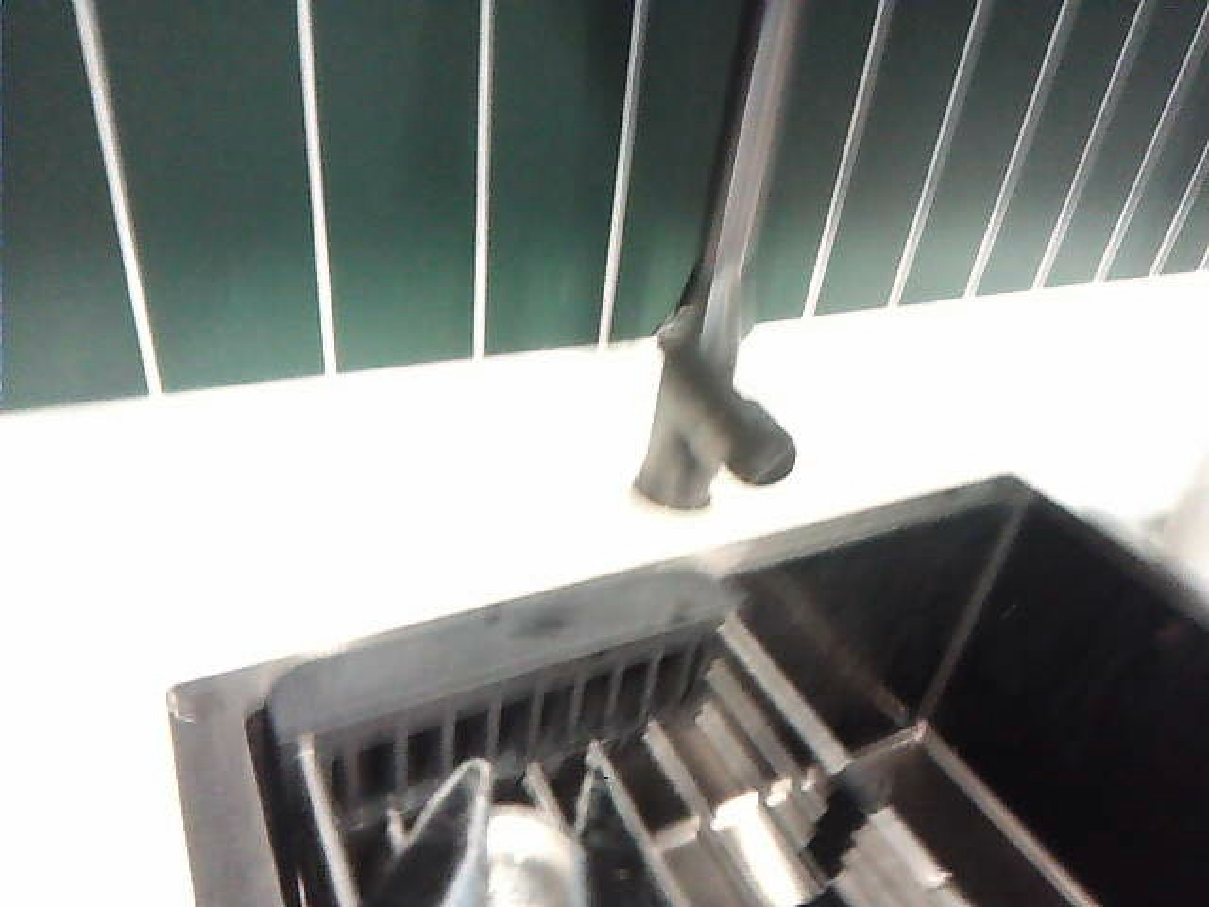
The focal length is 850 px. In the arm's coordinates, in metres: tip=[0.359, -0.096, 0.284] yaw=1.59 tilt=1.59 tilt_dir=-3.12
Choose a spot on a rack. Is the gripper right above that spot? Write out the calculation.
Rack: pixel (565, 726)
Spot straight below the gripper: below the picture
Gap right in the picture ≈ -0.005 m
Gap up in the picture ≈ 0.225 m
Picture right, in the arm's axes = (cos(yaw), sin(yaw)) = (cos(1.59), sin(1.59)) = (-0.019, 1.000)
Picture up, in the arm's axes = (-sin(yaw), cos(yaw)) = (-1.000, -0.019)
Move = gap right × picture right + gap up × picture up = -0.005 × (-0.019, 1.000) + 0.225 × (-1.000, -0.019) = (-0.225, -0.009) m
New position = tip + move = (0.359, -0.096) + (-0.225, -0.009) = (0.134, -0.105) m
Length of the move = √((-0.225)² + (-0.009)²) = 0.225 m
Lined up (within 0.02 m)? 0.225 ≥ 0.02, so no
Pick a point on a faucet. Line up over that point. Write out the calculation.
Faucet: pixel (709, 416)
Spot straight below the gripper: below the picture
Gap right in the picture ≈ 0.055 m
Gap up in the picture ≈ 0.296 m
Picture right, in the arm's axes = (cos(yaw), sin(yaw)) = (cos(1.59), sin(1.59)) = (-0.019, 1.000)
Picture up, in the arm's axes = (-sin(yaw), cos(yaw)) = (-1.000, -0.019)
Move = gap right × picture right + gap up × picture up = 0.055 × (-0.019, 1.000) + 0.296 × (-1.000, -0.019) = (-0.297, 0.049) m
New position = tip + move = (0.359, -0.096) + (-0.297, 0.049) = (0.062, -0.047) m
Length of the move = √((-0.297)² + 0.049²) = 0.301 m
Already lined up (within 0.02 m)? 0.301 ≥ 0.02, so no
